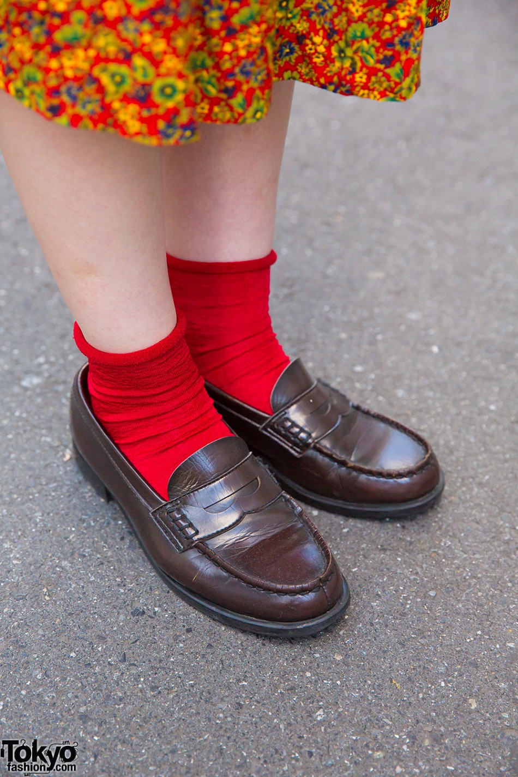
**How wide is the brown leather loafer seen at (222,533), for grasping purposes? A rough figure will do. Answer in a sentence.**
Width-wise, the brown leather loafer seen at (222,533) comes in at 4 inches.

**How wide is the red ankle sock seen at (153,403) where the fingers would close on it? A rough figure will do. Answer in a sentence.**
The red ankle sock seen at (153,403) has a width of 3 inches.

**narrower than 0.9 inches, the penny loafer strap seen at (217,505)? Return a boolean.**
False

